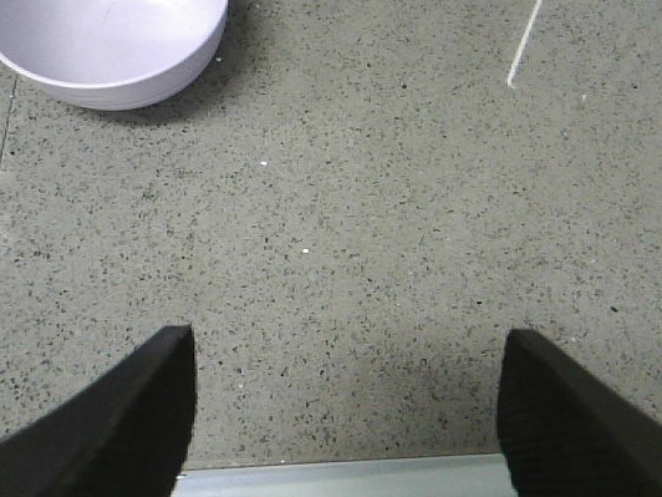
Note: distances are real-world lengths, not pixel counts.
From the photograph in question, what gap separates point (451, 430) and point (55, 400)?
19.4cm

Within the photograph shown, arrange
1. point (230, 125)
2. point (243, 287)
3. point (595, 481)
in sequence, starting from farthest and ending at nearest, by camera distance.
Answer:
point (230, 125), point (243, 287), point (595, 481)

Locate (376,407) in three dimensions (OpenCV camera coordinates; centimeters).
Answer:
(2.3, 7.9, 31.2)

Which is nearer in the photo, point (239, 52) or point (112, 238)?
point (112, 238)

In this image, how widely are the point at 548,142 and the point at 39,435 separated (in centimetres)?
34.7

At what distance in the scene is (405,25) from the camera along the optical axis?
0.402m

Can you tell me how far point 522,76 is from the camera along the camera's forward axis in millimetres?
389

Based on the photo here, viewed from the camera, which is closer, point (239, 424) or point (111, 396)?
point (111, 396)

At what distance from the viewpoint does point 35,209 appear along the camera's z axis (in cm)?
34.8

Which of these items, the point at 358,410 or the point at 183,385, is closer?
the point at 183,385

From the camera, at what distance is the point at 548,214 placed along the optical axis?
0.353 meters

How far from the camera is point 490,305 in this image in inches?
13.08

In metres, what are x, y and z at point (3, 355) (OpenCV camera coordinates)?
(-0.163, 0.053, 0.319)

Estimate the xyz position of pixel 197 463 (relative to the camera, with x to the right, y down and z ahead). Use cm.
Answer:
(-6.3, 10.2, 30.4)

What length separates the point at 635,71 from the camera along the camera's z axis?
1.285 ft

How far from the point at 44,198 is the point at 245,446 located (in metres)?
0.176

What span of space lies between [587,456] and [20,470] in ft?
0.230

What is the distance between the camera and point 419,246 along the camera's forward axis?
344 millimetres

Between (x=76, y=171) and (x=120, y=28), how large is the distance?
96 millimetres

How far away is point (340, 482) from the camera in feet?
0.983

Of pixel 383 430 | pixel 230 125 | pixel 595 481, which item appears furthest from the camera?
pixel 230 125

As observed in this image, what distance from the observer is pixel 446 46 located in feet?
1.300

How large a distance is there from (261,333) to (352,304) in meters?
0.050
